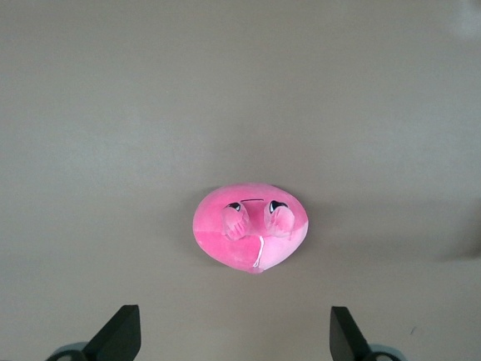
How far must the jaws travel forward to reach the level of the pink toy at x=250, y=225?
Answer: 0.302 metres
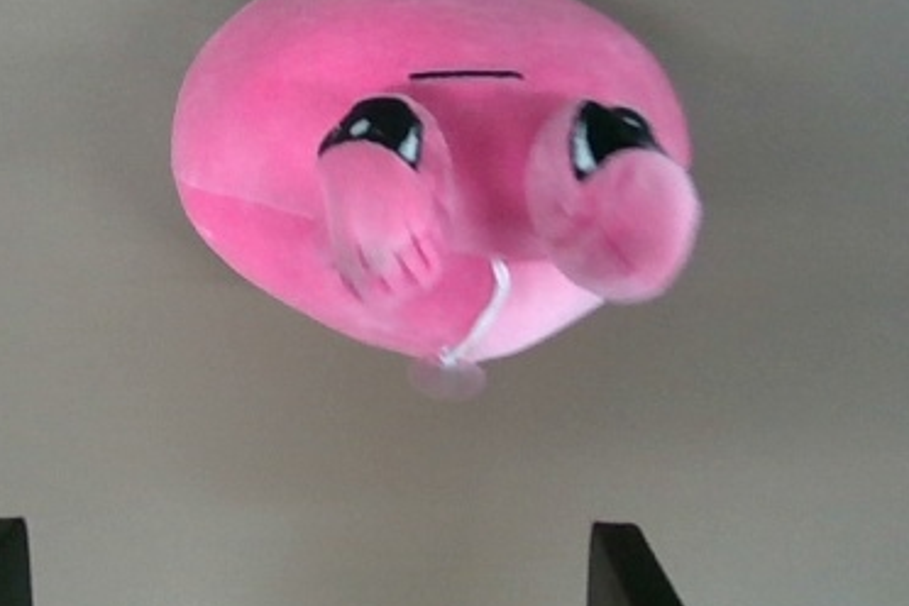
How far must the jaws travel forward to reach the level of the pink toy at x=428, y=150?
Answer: 0.092 metres
